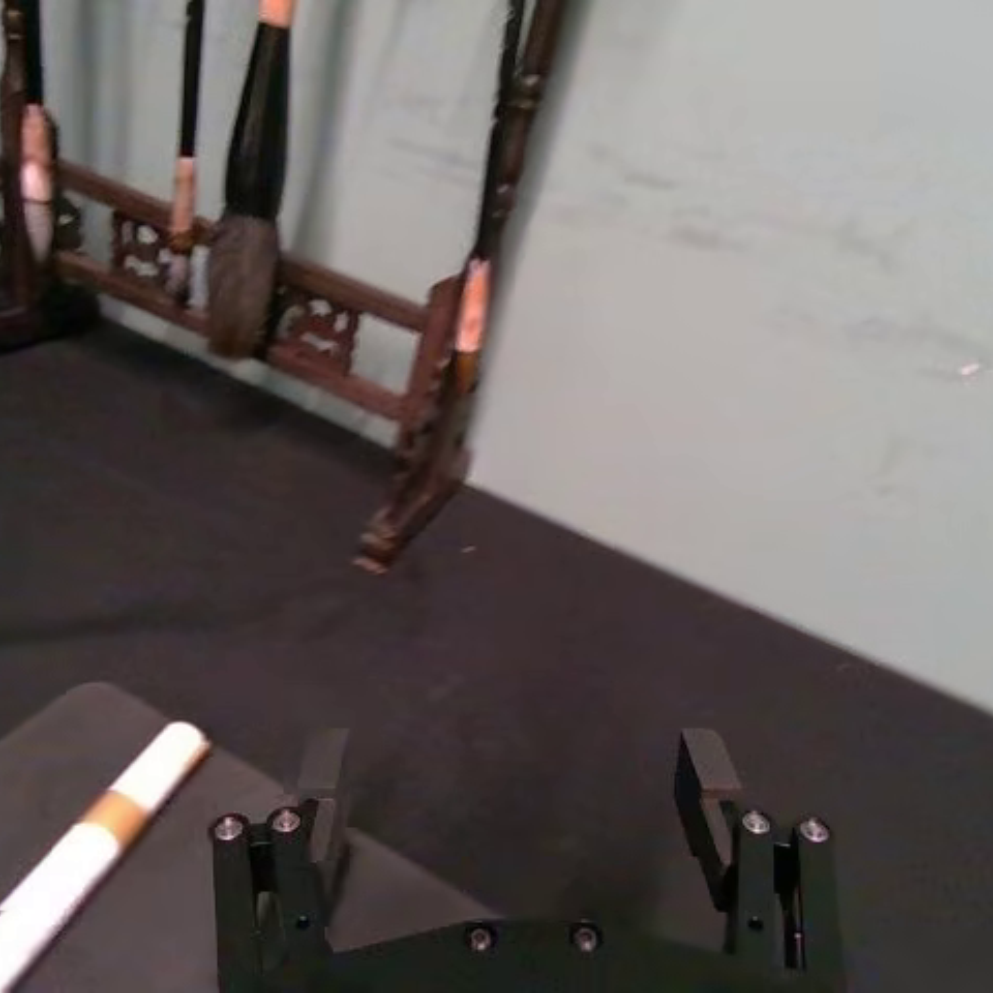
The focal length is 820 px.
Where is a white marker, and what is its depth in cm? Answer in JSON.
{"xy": [79, 871], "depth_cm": 21.8}
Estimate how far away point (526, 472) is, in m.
0.427
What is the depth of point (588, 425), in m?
0.401
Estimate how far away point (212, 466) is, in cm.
40.2
